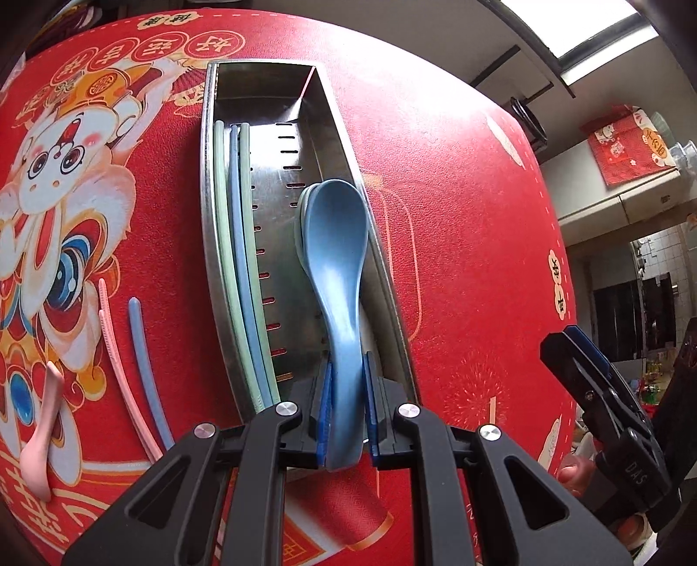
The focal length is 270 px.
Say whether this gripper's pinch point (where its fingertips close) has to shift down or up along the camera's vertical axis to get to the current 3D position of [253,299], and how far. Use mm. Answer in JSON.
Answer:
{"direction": "up", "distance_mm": 29}

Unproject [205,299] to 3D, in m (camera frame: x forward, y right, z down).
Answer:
(0.144, -0.083, 0.006)

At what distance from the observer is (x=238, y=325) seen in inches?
5.52

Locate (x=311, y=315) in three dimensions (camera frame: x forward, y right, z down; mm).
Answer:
(168, -22, 16)

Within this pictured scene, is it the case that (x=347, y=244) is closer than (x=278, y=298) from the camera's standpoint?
Yes

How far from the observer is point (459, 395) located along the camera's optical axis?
20.5cm

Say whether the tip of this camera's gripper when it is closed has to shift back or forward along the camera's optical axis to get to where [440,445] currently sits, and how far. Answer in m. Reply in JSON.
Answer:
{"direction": "back", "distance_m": 0.069}

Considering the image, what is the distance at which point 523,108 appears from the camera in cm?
78.2

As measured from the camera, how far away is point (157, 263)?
134mm

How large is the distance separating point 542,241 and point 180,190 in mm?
456

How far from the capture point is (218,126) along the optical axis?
15.6 cm

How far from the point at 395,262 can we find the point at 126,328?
0.193m

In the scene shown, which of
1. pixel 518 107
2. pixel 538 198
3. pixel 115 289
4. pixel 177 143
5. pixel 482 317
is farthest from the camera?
pixel 518 107

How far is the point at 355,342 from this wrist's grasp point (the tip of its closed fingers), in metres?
0.019

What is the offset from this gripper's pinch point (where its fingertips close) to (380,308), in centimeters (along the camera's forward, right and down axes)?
(2.1, 2.0, -2.4)

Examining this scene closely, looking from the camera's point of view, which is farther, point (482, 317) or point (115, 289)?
point (482, 317)

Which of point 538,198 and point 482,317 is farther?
point 538,198

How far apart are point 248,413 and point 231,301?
0.063m

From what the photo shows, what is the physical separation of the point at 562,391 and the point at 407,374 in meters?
0.358

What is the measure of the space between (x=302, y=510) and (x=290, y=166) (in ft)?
0.813

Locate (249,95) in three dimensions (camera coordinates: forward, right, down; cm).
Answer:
(17.5, -8.3, -16.7)

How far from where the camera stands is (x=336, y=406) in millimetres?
104

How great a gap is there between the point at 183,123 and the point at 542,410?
19.75 inches

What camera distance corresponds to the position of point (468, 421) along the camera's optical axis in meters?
0.204

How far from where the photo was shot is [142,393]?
0.115m

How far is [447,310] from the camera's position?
215 millimetres

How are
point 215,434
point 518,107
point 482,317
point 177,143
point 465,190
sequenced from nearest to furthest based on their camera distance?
point 215,434 < point 177,143 < point 482,317 < point 465,190 < point 518,107
